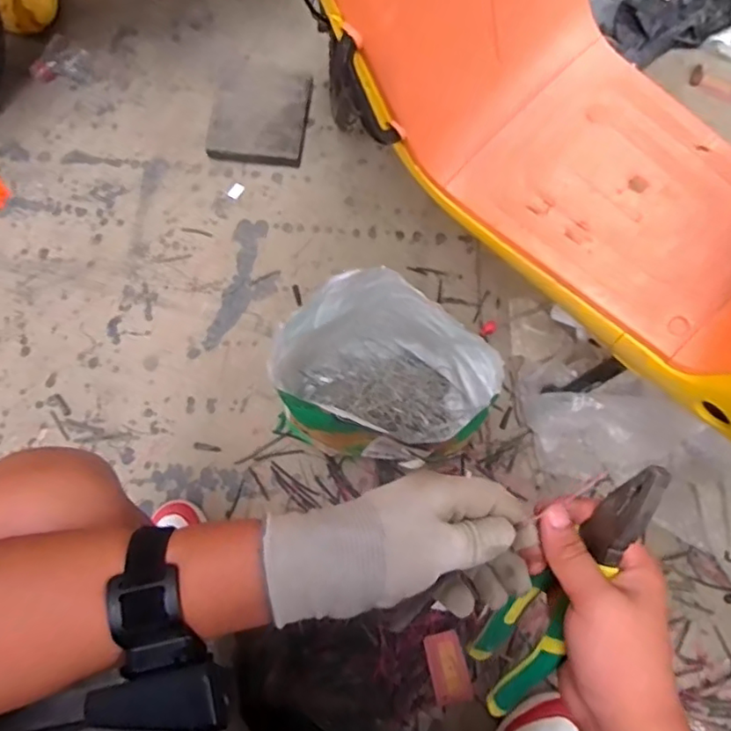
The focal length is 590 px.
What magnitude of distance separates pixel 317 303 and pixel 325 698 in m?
0.531

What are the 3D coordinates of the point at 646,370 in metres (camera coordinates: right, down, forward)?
(0.328, 0.006, 0.679)

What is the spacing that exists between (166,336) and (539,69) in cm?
65.4

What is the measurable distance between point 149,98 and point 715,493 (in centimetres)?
114.7

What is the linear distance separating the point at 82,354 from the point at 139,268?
0.163 metres

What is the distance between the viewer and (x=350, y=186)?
3.370 feet

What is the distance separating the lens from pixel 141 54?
1.120 m

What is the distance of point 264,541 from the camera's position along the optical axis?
1.026 ft

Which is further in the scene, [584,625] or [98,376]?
[98,376]

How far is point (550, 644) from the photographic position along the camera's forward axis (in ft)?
1.168

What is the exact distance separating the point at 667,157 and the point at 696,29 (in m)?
0.608

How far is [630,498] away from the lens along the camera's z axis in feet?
1.096

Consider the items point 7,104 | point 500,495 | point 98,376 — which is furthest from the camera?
point 7,104

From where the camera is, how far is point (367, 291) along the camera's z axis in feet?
2.343

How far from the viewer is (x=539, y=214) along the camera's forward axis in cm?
70.6

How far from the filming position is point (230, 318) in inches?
37.19

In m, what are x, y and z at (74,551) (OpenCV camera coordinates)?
(-0.163, 0.105, 0.333)

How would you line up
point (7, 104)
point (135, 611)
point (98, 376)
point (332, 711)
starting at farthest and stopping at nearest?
point (7, 104), point (98, 376), point (332, 711), point (135, 611)

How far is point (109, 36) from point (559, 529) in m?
1.207

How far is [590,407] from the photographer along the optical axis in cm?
83.3

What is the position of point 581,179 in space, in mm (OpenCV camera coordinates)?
(260, -224, 704)

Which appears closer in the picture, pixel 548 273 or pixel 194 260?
pixel 548 273
